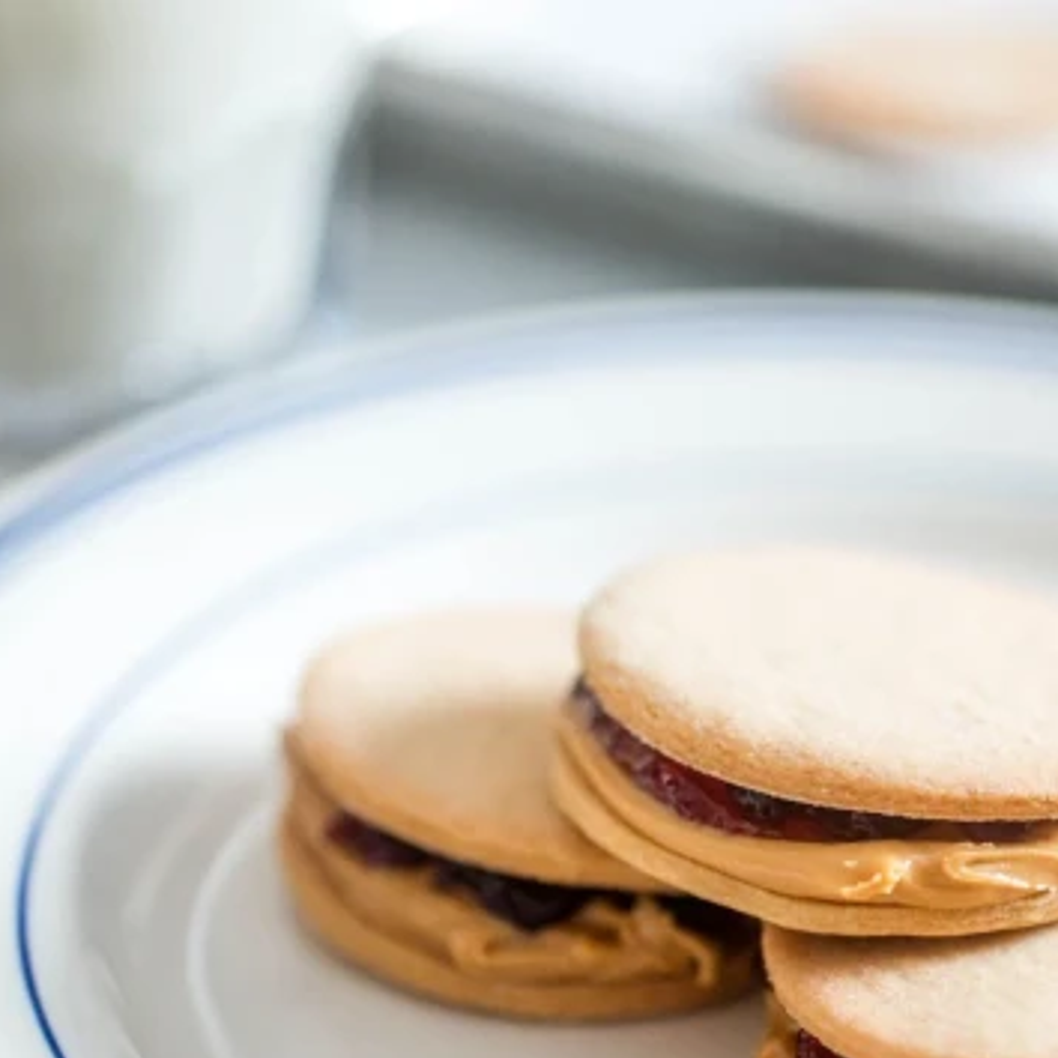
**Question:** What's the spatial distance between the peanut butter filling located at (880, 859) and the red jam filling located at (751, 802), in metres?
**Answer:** I get 0.017 m.

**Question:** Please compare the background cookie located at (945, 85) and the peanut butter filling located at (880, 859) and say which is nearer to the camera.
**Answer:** Looks like the peanut butter filling.

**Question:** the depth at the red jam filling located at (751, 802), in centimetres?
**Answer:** It's roughly 37.3 cm from the lens.

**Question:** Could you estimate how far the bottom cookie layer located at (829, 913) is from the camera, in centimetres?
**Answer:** About 36.6 cm from the camera.

